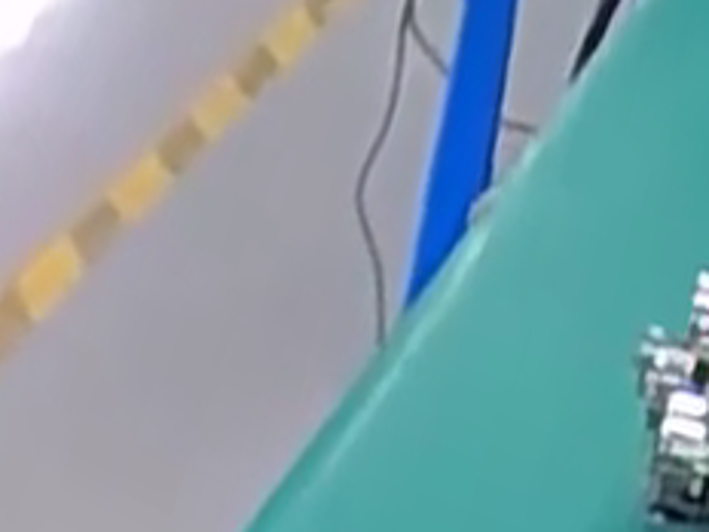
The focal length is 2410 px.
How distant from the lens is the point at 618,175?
813 mm

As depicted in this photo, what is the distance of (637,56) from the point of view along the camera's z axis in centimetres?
78.4

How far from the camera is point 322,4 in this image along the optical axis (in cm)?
229.4

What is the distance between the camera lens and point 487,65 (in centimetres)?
160.4

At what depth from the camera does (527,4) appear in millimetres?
1514

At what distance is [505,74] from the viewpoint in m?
1.57

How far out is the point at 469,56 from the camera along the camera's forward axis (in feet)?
5.35

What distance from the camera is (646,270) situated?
82.8 cm
